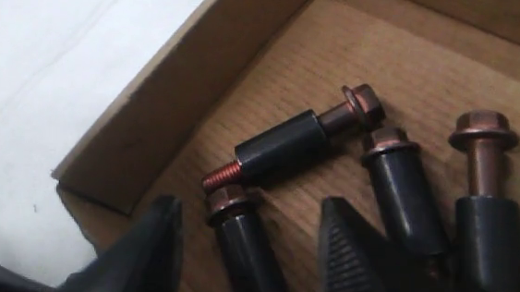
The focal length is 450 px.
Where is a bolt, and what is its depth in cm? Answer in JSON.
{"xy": [483, 135], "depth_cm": 14.8}
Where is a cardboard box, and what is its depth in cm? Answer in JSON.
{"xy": [419, 9], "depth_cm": 19.5}
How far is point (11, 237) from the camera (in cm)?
21.4
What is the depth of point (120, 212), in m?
0.191
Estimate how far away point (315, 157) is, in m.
0.177
